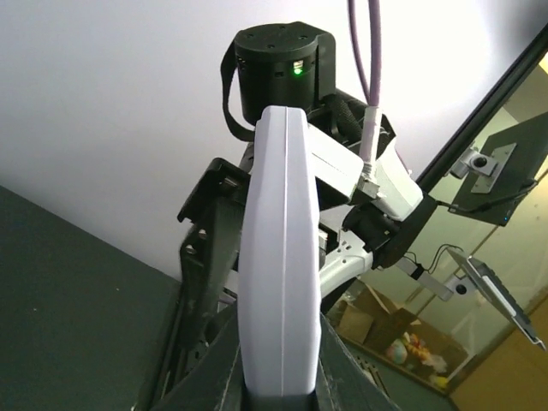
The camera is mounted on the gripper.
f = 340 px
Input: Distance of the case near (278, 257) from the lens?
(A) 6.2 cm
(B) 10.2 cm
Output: A
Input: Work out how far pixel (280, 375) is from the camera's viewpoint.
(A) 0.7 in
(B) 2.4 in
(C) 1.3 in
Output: B
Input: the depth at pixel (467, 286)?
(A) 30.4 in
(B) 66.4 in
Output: A
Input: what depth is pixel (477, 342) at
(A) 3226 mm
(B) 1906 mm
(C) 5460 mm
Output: A
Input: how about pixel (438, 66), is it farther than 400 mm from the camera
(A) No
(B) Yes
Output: B
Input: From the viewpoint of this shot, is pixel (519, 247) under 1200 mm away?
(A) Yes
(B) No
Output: B
